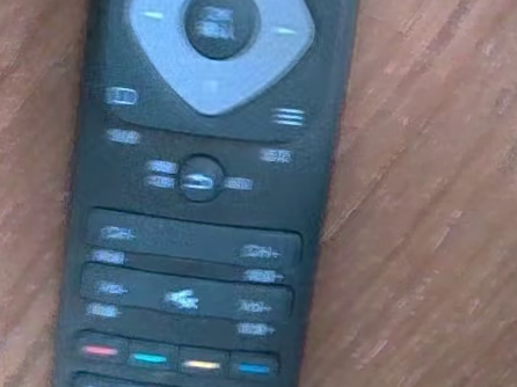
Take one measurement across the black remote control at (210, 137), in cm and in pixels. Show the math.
True size ≈ 4.8 cm
Edges: (78, 121), (332, 152)
Size in pixels = √((332 - 78)² + (152 - 121)²) = 256 px
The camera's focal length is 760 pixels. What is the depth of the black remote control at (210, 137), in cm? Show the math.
Depth = focal length · true size / size in pixels = 760 · 4.8 / 256 = 14.2 cm
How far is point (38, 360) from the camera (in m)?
0.168
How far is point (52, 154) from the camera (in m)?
0.161
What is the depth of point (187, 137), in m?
0.143
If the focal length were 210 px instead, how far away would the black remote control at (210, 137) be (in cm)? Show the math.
Depth = focal length · true size / size in pixels = 210 · 4.8 / 256 = 3.9 cm
